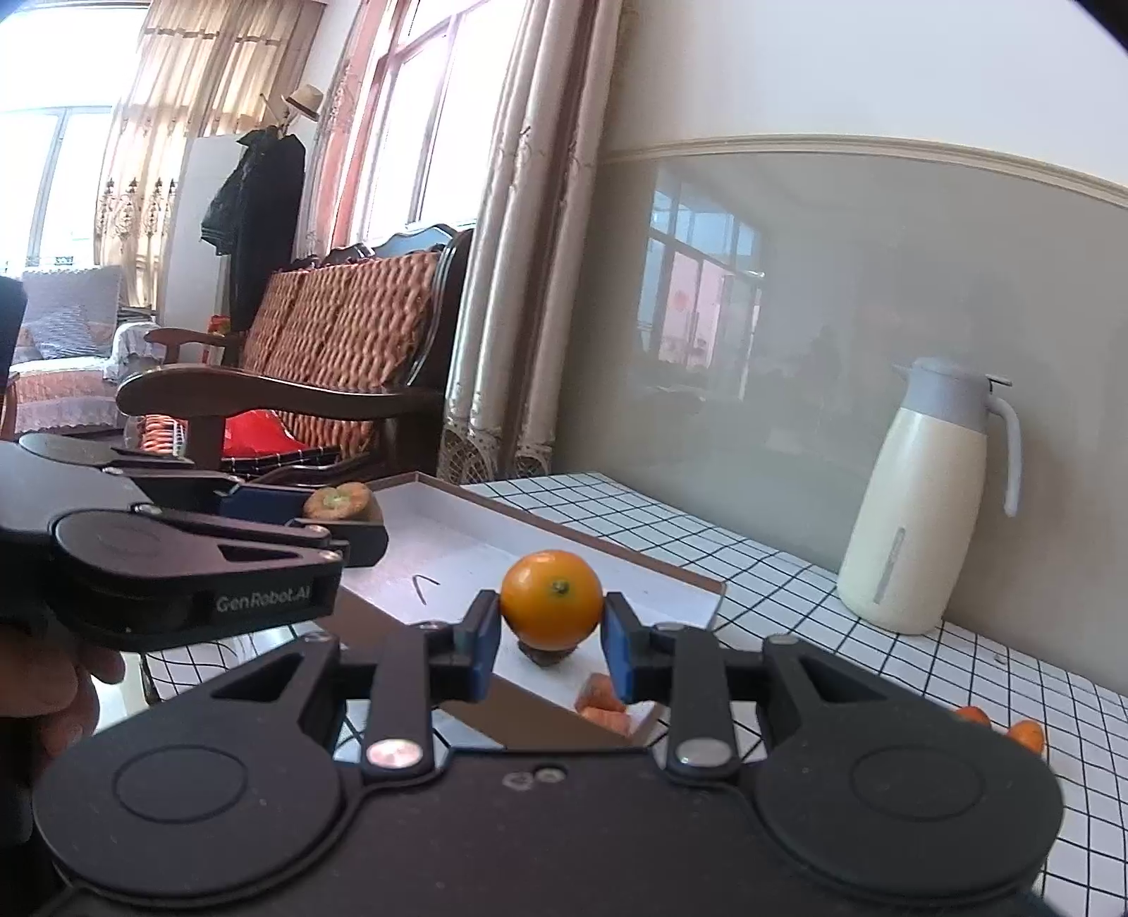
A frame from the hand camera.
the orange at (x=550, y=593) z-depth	13.4 cm
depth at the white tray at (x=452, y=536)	50.9 cm
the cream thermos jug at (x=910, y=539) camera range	41.6 cm
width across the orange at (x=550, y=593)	2.7 cm
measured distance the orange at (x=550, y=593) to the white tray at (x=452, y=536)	38.8 cm
